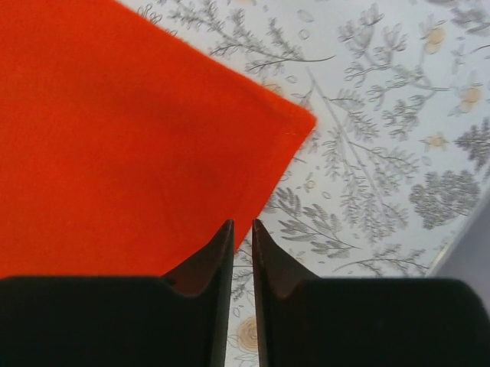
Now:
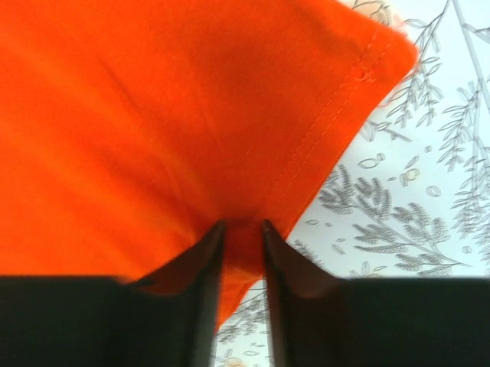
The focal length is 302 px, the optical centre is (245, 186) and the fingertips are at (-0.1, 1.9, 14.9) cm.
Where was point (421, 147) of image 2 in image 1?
[313, 166]
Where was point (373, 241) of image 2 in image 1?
[293, 233]
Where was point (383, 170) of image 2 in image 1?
[292, 182]
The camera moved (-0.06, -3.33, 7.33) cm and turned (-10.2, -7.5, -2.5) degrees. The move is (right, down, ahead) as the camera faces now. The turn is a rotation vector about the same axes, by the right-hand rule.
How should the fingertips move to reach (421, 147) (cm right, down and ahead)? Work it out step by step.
Match in image 1: (313, 166)
Lens distortion: small
With the camera's turn undone = (313, 166) rotated by (10.2, 7.5, 2.5) degrees = (361, 113)
Shift in x = 361 − 421 = -60 px
Pixels from centre = 361 − 245 = 116 px
Depth = (focal length × move right − pixels from centre × move ahead) ÷ shift = (302 × (-0.06) − 116 × 7.33) ÷ (-60) = (-18.12 − 850.28) ÷ (-60) = -868.4 ÷ (-60) = 14.5 cm
Right of the camera ≈ 8.6 cm
Down from the camera ≈ -1.9 cm
From the fingertips = (right, down, depth) − fingertips = (8.6, -1.9, 14.5) − (-0.1, 1.9, 14.9) = (8.7, -3.8, -0.4) cm
If I closed now, would that point be between the fingertips? no
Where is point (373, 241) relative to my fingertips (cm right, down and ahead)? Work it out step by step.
Match in image 1: (293, 233)
Lens distortion: small
With the camera's turn undone = (293, 233) rotated by (10.2, 7.5, 2.5) degrees = (333, 182)
Shift in y = 182 − 241 = -59 px
Pixels from centre = 182 − 186 = -4 px
Depth = (focal length × move down − pixels from centre × move ahead) ÷ shift = (302 × (-3.33) − (-4) × 7.33) ÷ (-59) = (-1005.66 − (-29.32)) ÷ (-59) = -976.34 ÷ (-59) = 16.5 cm
Right of the camera = (x − centre x) × depth ÷ focal length = (373 − 245) × 16.5 ÷ 302 = 7.0 cm
Down from the camera = (y − centre y) × depth ÷ focal length = (241 − 186) × 16.5 ÷ 302 = 3.0 cm
From the fingertips = (right, down, depth) − fingertips = (7.0, 3.0, 16.5) − (-0.1, 1.9, 14.9) = (7.1, 1.1, 1.6) cm
If I closed now, would that point be between the fingertips? no
